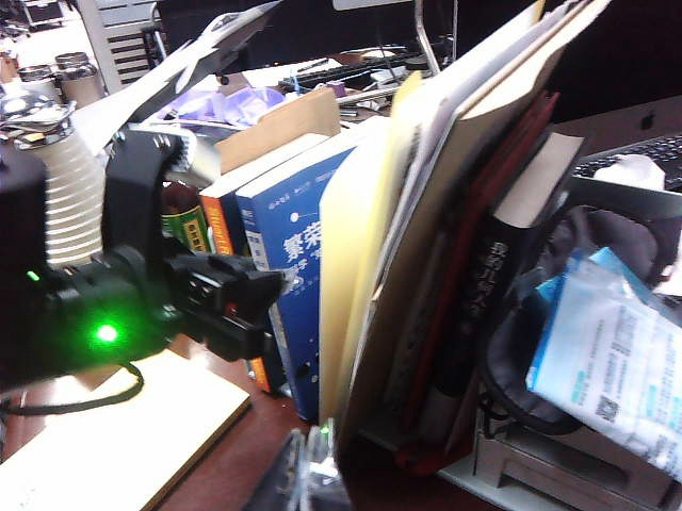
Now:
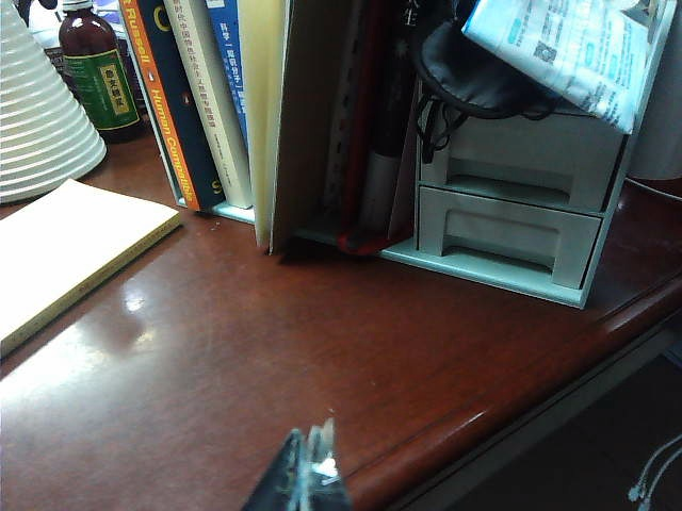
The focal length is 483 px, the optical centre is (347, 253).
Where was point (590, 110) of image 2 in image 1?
[649, 462]
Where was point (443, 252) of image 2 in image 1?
[501, 483]
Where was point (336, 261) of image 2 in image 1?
[394, 476]
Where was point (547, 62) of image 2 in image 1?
[608, 420]
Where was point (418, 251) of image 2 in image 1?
[474, 477]
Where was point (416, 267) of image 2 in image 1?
[471, 494]
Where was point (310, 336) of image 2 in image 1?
out of view
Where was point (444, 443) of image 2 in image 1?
out of view
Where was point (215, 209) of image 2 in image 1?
[282, 389]
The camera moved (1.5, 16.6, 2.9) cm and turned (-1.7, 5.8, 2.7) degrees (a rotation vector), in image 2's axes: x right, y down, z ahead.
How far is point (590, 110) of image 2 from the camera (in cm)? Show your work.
In image 1: (649, 462)
Lens distortion: small
With the camera's turn undone = (649, 462) rotated by (1.7, -5.8, -2.7) degrees = (590, 422)
Disparity in y = 422 - 110 = 312 px
Pixels from centre = 422 - 253 = 169 px
Depth = (focal length · move down - pixels from centre · move ahead) / disparity = (483 · 16.6 - 169 · 2.9) / 312 = (8017.8 - 490.1) / 312 = 7527.7 / 312 = 24.1 cm
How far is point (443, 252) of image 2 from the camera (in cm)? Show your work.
In image 1: (501, 483)
Lens distortion: small
With the camera's turn undone = (501, 483) rotated by (1.7, -5.8, -2.7) degrees = (457, 454)
Disparity in y = 454 - 252 = 202 px
Pixels from centre = 454 - 253 = 201 px
Depth = (focal length · move down - pixels from centre · move ahead) / disparity = (483 · 16.6 - 201 · 2.9) / 202 = (8017.8 - 582.9) / 202 = 7434.9 / 202 = 36.8 cm
